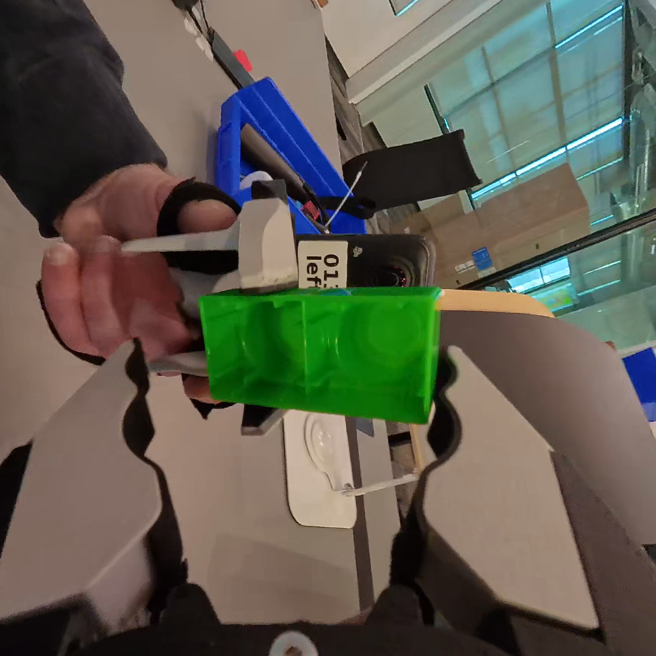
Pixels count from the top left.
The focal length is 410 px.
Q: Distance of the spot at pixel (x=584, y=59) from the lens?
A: Somewhere near 516.4cm.
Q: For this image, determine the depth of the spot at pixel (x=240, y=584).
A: It's 34.7cm away.
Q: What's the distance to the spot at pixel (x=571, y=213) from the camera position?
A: 370.7cm, roughly.
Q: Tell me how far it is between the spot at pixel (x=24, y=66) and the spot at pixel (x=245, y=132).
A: They're about 44.7cm apart.
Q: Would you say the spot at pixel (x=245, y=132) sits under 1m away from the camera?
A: Yes
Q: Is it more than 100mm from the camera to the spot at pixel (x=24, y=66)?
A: Yes
